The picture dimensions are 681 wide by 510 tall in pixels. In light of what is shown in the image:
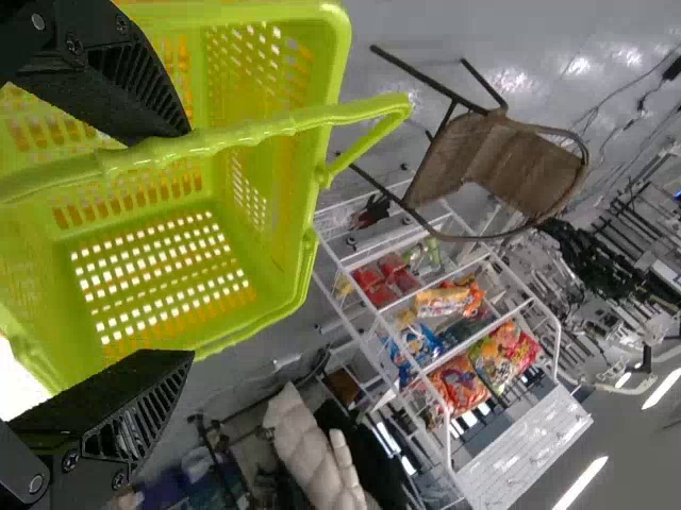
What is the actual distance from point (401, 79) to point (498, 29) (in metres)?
0.525

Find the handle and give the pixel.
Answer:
[255,130]

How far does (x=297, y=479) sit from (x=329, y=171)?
3307 mm

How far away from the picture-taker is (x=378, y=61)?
61.74 inches

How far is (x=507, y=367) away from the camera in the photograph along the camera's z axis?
181.3 centimetres

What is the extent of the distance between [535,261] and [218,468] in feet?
10.768

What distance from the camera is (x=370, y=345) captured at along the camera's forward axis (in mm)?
1764

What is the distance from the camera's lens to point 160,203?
20.39 inches

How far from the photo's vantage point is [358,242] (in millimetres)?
2472

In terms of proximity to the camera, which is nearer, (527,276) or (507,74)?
(507,74)

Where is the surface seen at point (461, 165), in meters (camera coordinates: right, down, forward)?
(0.490, -0.346, 1.683)

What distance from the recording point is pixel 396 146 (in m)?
2.045

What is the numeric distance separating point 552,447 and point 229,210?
174.6cm

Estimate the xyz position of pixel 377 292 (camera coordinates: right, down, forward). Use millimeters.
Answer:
(166, 185, 1852)

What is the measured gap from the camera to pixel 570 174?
158.7cm

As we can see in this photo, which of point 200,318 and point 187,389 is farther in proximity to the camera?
point 187,389

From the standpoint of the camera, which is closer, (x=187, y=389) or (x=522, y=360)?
(x=522, y=360)

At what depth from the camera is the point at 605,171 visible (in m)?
4.831
